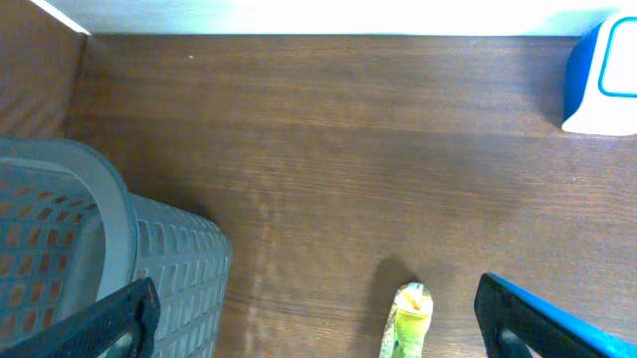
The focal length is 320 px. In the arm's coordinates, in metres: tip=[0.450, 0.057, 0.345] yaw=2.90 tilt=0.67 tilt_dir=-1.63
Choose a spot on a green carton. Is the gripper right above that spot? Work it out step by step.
Green carton: pixel (408, 320)
Going straight down, the gripper lands at: (355, 257)
Offset right in the picture ≈ 0.064 m
Offset up in the picture ≈ -0.072 m
Picture right, in the arm's axes = (cos(yaw), sin(yaw)) = (cos(2.90), sin(2.90)) = (-0.971, 0.239)
Picture up, in the arm's axes = (-sin(yaw), cos(yaw)) = (-0.239, -0.971)
Move = offset right × picture right + offset up × picture up = 0.064 × (-0.971, 0.239) + (-0.072) × (-0.239, -0.971) = (-0.045, 0.085) m
New position = tip + move = (0.450, 0.057) + (-0.045, 0.085) = (0.405, 0.142) m
Length of the move = √((-0.045)² + 0.085²) = 0.096 m
Lined up (within 0.02 m)? 0.096 ≥ 0.02, so no
